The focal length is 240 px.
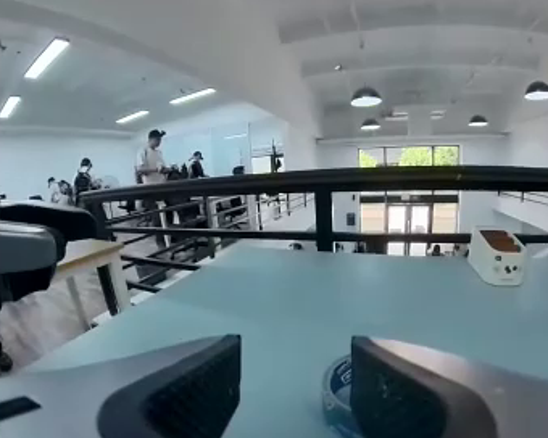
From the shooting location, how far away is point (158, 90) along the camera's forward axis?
185.62 inches

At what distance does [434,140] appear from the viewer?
218.56 inches

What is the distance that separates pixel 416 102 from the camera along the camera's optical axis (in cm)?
526.1

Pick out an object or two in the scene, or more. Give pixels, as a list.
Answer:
- tape (334, 395)

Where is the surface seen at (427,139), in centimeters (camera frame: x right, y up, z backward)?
(408.2, 213.0, -560.1)

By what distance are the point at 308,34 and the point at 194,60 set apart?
2.695 m

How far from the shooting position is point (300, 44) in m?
4.079

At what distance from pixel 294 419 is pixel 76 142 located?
6.557 meters

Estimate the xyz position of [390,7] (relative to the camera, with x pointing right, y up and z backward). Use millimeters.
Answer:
(1892, 3526, -2992)

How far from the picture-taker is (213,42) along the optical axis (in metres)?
2.469

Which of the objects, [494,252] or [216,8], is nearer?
[494,252]

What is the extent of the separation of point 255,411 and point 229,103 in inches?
216.10

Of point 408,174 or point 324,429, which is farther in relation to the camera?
point 408,174

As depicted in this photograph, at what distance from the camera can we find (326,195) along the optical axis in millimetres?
816

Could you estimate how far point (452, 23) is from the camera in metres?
2.808

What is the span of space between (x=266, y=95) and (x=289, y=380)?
4183mm

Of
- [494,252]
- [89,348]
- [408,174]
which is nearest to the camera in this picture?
[89,348]

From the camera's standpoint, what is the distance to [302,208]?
5245 mm
